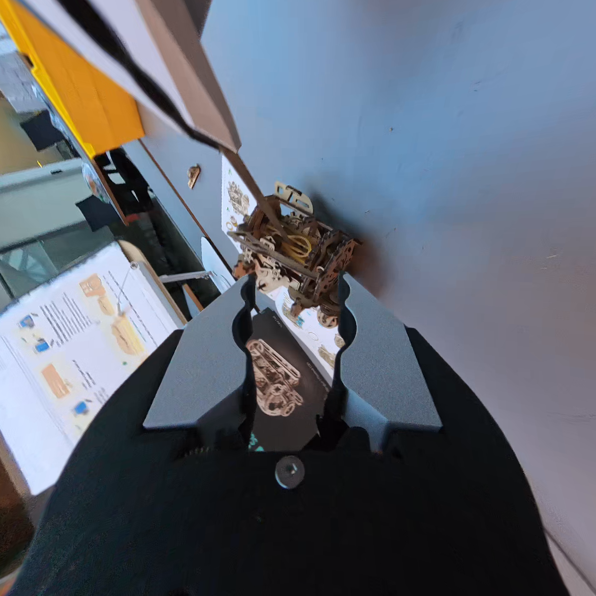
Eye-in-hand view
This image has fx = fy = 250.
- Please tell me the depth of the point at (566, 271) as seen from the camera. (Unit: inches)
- I'd estimate 4.3 inches.
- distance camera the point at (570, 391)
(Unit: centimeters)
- 13.2 centimeters from the camera.
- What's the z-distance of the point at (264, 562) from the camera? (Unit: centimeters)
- About 4.0 centimeters from the camera.
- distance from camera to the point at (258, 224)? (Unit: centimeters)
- Roughly 19.3 centimeters.
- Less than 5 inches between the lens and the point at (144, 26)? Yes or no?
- yes
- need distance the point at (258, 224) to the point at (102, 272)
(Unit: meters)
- Best guess: 0.402 meters.
